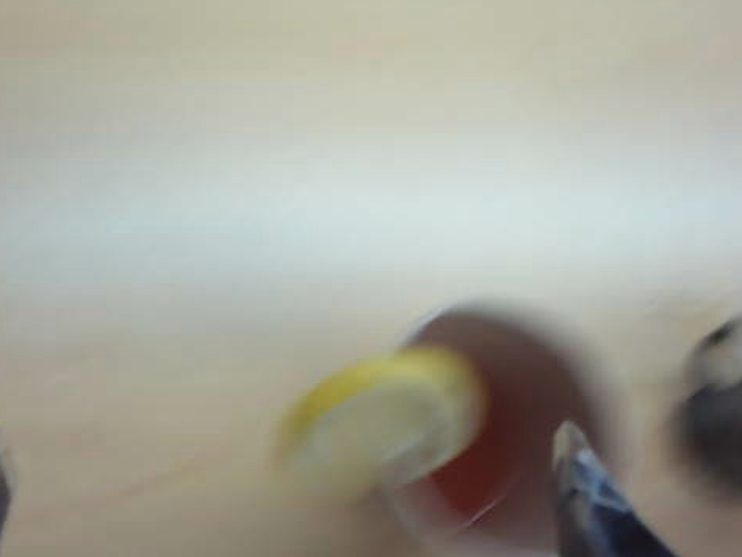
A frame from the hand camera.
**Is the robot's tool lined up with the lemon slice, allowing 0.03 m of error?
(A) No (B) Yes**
A

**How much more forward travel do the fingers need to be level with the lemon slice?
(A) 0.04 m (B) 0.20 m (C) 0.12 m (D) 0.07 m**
D

